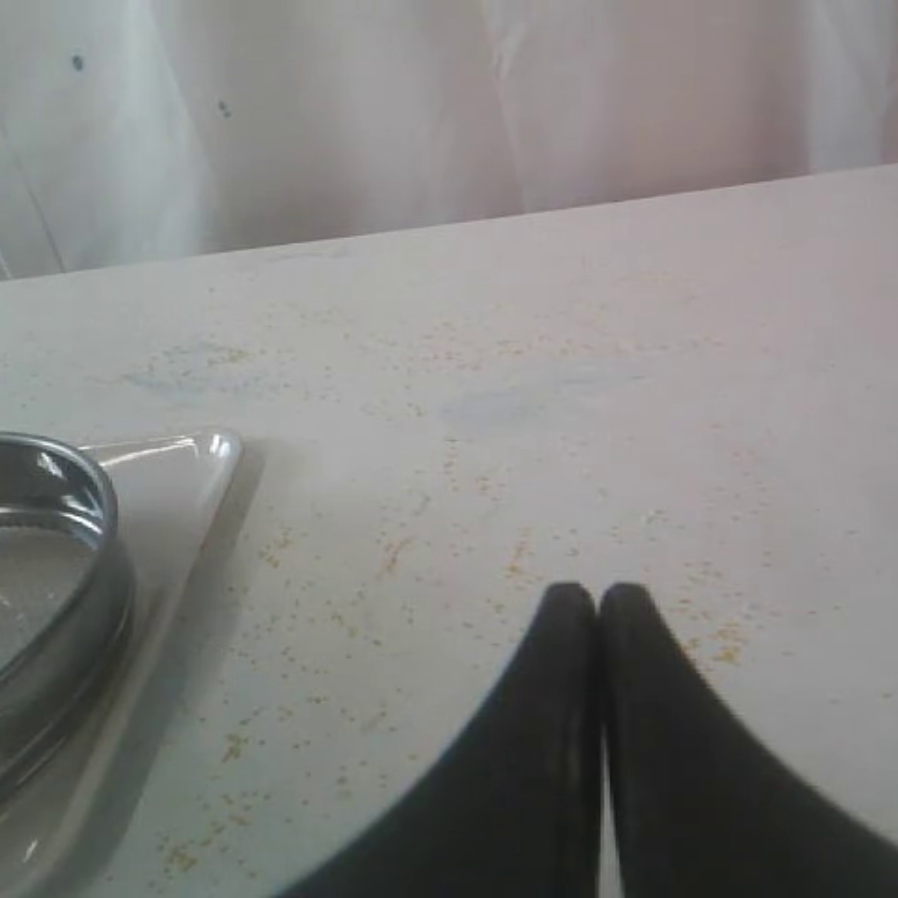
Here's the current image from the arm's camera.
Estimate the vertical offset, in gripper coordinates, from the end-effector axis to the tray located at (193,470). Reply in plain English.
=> The TCP, moving up or down in gripper coordinates to center on the tray located at (193,470), needs to go 11.3 centimeters down.
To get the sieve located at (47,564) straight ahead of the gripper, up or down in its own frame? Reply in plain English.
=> In the gripper's own frame, the vertical direction toward the sieve located at (47,564) is down.
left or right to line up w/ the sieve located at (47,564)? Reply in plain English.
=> In the photo, the sieve located at (47,564) is found to the left of the gripper.
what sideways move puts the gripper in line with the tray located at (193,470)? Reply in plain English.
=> Relative to the jaws, the side-to-side position of the tray located at (193,470) is 18.7 centimeters to the left.
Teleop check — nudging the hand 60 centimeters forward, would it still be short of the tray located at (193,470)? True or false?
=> False.
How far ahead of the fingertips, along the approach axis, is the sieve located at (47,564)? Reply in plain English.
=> Along where the gripper points, the separation between its tips and the sieve located at (47,564) is 25.3 centimeters.
